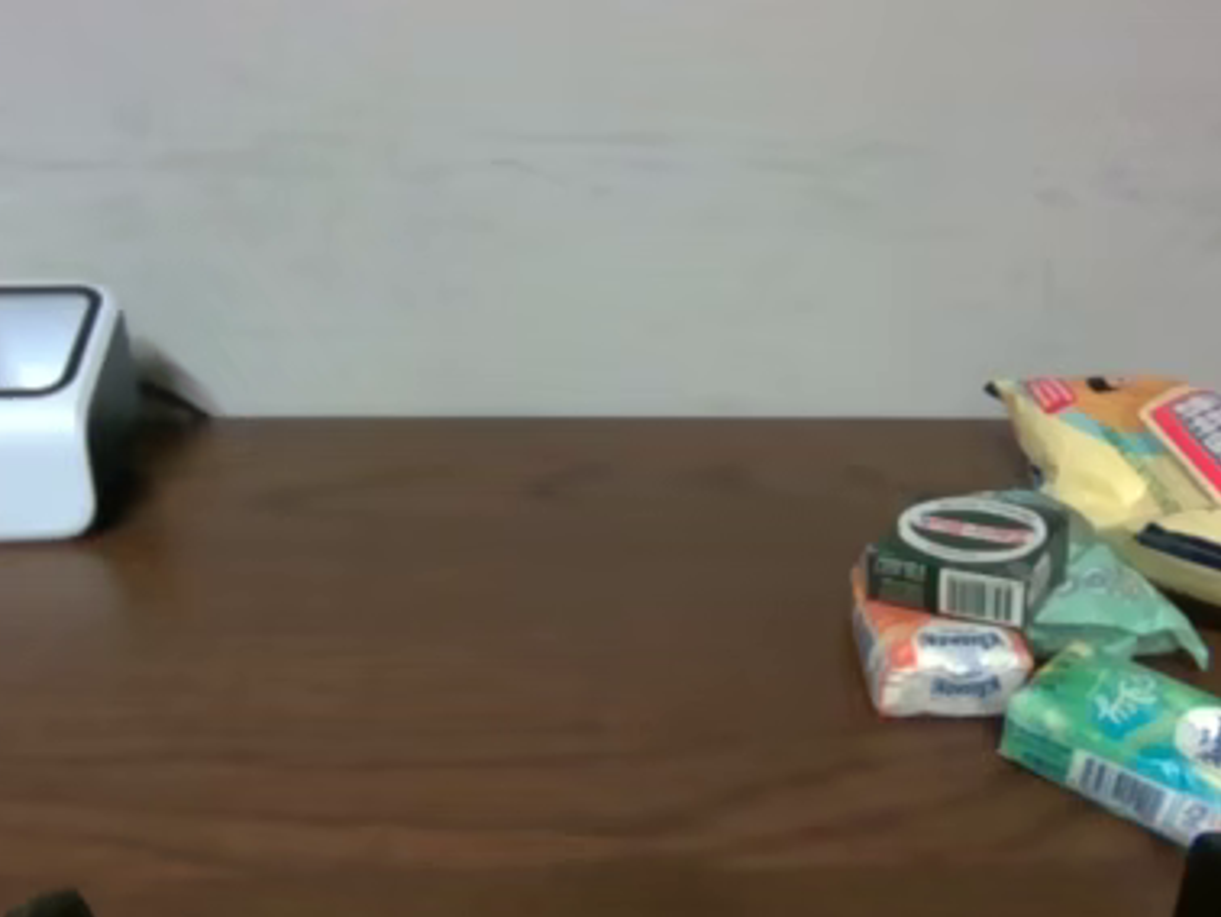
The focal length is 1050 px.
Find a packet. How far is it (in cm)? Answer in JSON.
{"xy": [1119, 731], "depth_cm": 33.6}
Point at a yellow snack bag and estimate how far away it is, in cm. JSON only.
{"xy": [1219, 479], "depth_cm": 45.4}
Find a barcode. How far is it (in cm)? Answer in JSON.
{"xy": [983, 598], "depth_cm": 38.7}
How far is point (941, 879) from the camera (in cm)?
32.0
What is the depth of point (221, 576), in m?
0.46
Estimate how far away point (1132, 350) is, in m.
0.62
